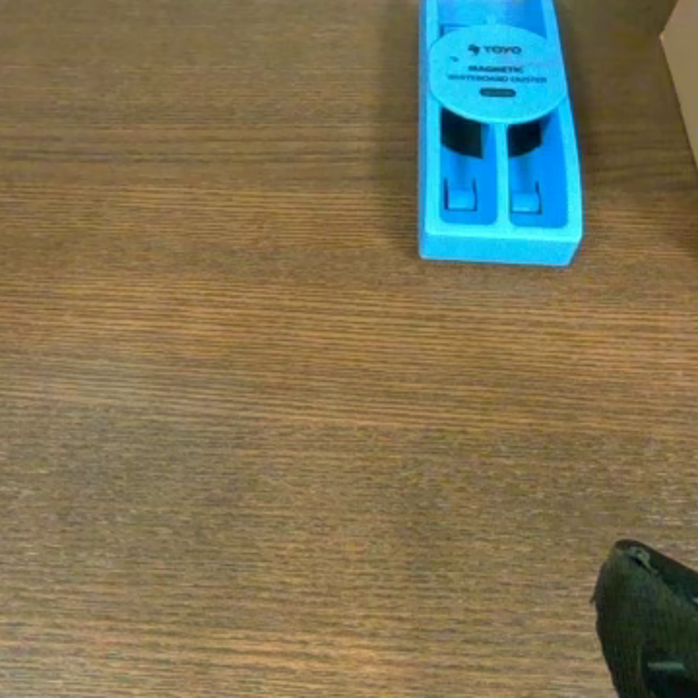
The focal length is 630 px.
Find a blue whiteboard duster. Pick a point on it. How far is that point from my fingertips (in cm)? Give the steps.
Where the fingertips would meet: at (290, 573), depth: about 9.5 cm
Blue whiteboard duster: at (499, 148), depth: about 22.2 cm
Ahead = object depth - fingertip depth = 22.2 - 9.5 = 12.7 cm
Right of the fingertips: about 7.3 cm
Down from the fingertips: about -10.5 cm
Straight-line distance = sqrt(ahead^2 + right^2 + down^2) = sqrt(12.7^2 + 7.3^2 + (-10.5)^2) = 18.0 cm
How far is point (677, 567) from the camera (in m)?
0.081
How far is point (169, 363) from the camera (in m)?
0.215
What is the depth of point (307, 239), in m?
0.237
